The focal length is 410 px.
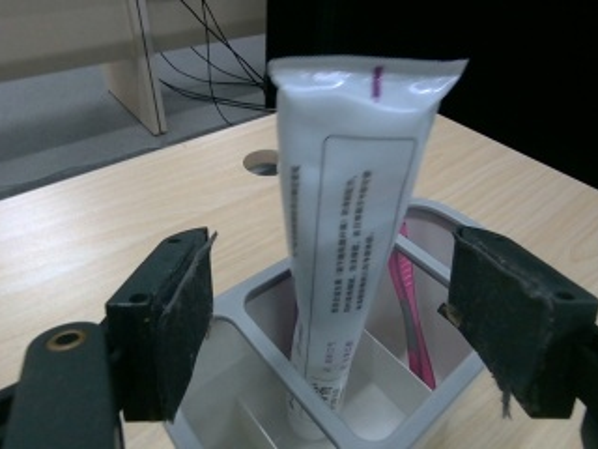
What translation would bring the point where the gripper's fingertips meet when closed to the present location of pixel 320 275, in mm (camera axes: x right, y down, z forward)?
(-4, 10, 15)

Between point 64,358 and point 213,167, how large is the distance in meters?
0.36

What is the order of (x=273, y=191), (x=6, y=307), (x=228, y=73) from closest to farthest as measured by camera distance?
(x=6, y=307), (x=273, y=191), (x=228, y=73)

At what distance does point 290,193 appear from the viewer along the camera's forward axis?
0.11m

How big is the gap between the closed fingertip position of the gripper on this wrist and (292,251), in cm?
2.0

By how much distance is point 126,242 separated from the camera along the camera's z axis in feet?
1.06

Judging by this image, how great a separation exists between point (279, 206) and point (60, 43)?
126.3cm

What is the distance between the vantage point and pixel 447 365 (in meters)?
0.20

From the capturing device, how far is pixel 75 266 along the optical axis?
0.30 meters

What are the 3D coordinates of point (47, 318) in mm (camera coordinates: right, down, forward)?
(-166, 62, 266)

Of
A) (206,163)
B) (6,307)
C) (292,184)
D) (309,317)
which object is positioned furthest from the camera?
(206,163)

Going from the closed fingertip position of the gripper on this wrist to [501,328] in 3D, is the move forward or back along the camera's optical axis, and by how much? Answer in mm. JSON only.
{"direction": "back", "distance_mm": 33}

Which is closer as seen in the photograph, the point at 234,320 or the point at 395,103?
the point at 395,103

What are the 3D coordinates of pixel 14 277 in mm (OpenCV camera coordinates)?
(-206, 38, 289)

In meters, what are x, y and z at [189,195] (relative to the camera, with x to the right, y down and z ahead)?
(-0.100, -0.027, 0.372)

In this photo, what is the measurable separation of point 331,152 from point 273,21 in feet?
4.96

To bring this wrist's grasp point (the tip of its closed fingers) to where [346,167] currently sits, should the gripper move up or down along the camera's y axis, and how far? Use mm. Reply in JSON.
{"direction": "up", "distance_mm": 21}

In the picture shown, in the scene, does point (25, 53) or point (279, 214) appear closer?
point (279, 214)

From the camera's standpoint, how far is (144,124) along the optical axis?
1.69 meters

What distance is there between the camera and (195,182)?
0.39 meters

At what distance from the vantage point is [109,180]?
0.38 metres

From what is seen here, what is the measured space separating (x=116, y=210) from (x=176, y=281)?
30.6 centimetres

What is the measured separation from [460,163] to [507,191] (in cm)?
5.8

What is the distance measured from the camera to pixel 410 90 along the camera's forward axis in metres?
0.10

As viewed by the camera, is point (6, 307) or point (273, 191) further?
point (273, 191)

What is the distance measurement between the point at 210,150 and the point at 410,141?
1.156 feet

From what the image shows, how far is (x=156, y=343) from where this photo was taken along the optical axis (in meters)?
0.07
